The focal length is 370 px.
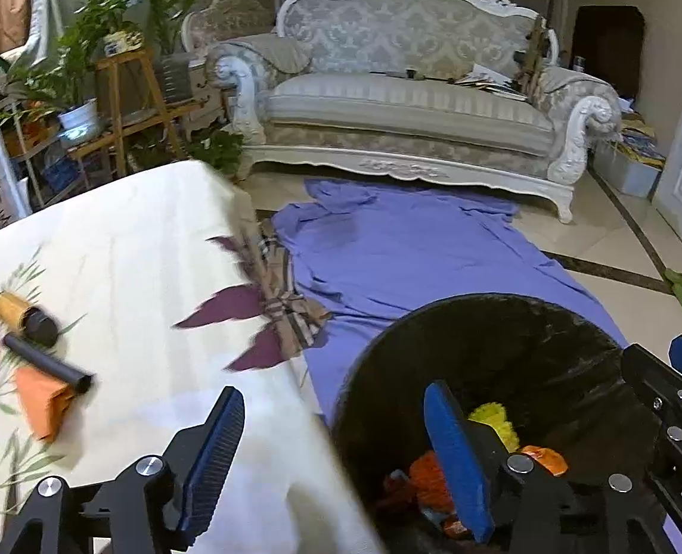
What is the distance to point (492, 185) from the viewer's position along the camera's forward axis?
1496 millimetres

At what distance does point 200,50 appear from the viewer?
95.68 inches

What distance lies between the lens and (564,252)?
51.85 inches

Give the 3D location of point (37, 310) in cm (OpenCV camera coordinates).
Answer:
(-18.5, 1.6, 16.5)

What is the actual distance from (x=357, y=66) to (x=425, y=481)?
206.4cm

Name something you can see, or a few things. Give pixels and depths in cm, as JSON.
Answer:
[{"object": "wooden stand", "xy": [131, 103], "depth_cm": 109.7}, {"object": "tiled floor", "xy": [620, 241], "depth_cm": 142.5}, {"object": "ornate white carved sofa", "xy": [418, 99], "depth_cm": 136.1}]

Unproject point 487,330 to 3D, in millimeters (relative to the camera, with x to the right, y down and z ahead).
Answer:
(132, 47, 309)

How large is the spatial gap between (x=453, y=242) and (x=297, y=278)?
23.19 inches

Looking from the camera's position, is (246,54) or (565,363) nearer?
(565,363)

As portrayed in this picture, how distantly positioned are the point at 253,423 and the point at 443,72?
207.4 cm

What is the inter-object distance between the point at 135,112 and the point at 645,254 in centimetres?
236.0

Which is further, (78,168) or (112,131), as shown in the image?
(78,168)

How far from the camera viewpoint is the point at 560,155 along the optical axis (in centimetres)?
133.6

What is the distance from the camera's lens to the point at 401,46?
1.72 metres

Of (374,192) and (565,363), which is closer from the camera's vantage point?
(565,363)

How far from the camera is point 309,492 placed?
11.8 centimetres

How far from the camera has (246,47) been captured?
4.497 feet

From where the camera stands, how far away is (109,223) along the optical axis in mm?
271
